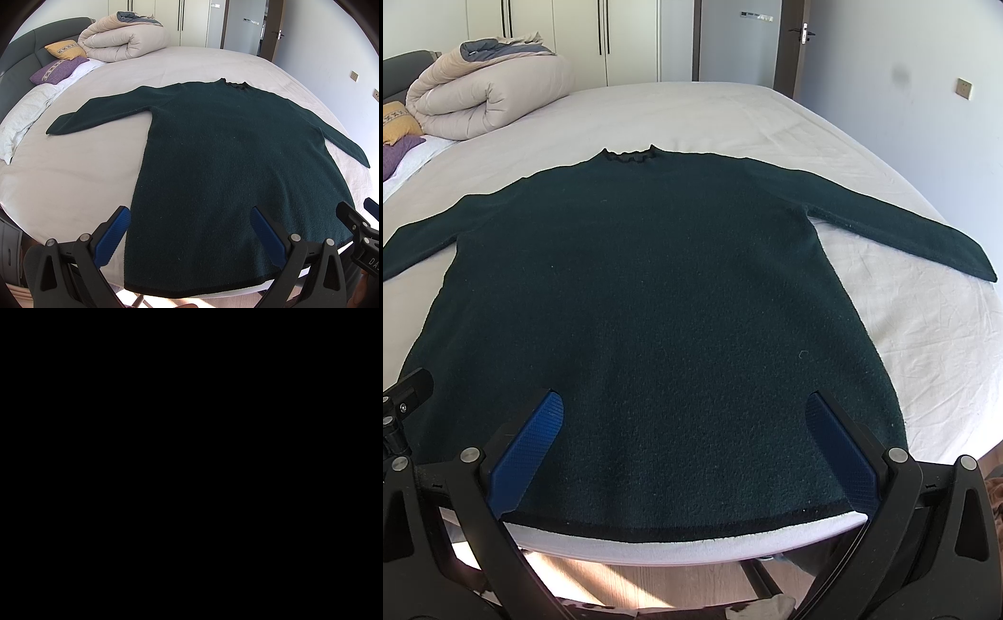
Identify whichever of the point at (212, 287) and the dark green sweater near (228, 166) lies farther from the camera.

The dark green sweater near (228, 166)

What's the spatial distance between the bed near (71, 170) and the dark green sweater near (228, 166)?

0.278m

The bed near (71, 170) or the point at (301, 137): which one is nearer the camera?

The bed near (71, 170)

is the point at (127, 278) more distant from the lens than the point at (102, 109)
(Y/N)

N

How far is the point at (117, 182) from me, looking through this camera?

0.200m

If I'm looking through this camera, how far away is the point at (67, 134)?

0.268m

